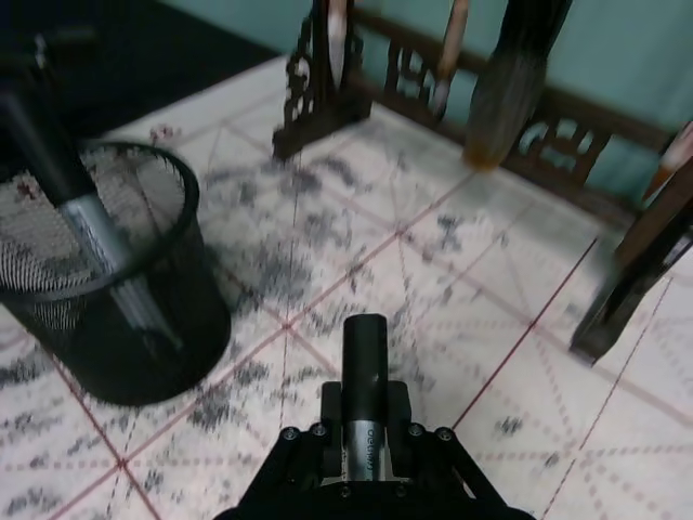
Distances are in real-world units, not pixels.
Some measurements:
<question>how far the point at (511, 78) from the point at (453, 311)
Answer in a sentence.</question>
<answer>The estimated distance from the point at (453, 311) to the point at (511, 78) is 0.124 m.</answer>
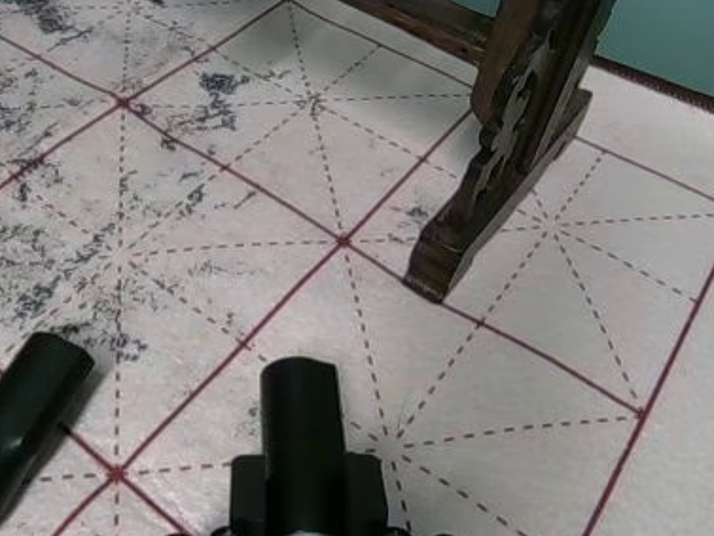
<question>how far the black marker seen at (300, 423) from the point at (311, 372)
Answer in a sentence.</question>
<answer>The estimated distance from the point at (311, 372) to the black marker seen at (300, 423) is 0.013 m.</answer>
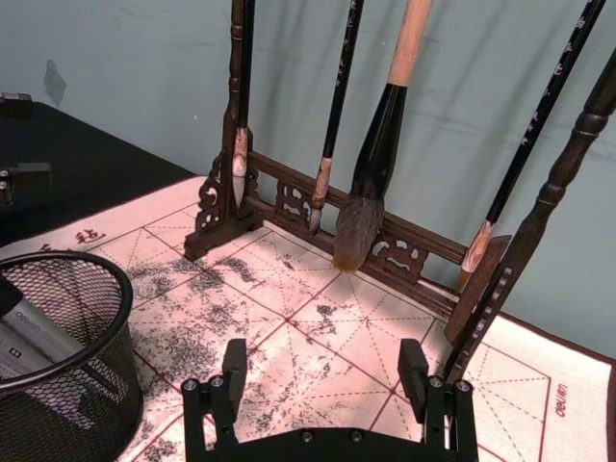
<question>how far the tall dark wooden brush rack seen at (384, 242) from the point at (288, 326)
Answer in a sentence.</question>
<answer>The estimated distance from the point at (288, 326) to the tall dark wooden brush rack seen at (384, 242) is 0.104 m.</answer>
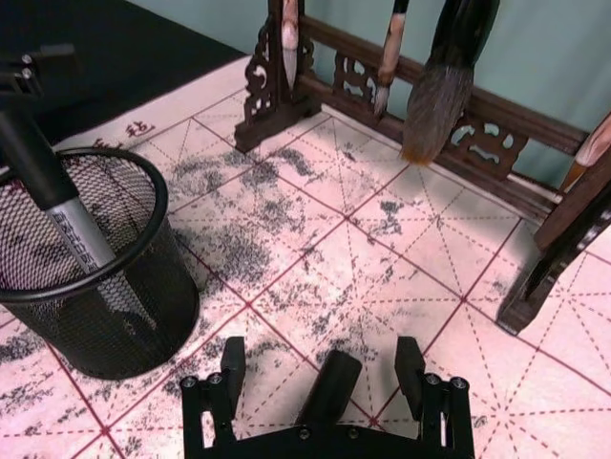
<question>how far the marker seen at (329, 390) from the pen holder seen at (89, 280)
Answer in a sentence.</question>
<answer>The estimated distance from the pen holder seen at (89, 280) to the marker seen at (329, 390) is 0.122 m.</answer>
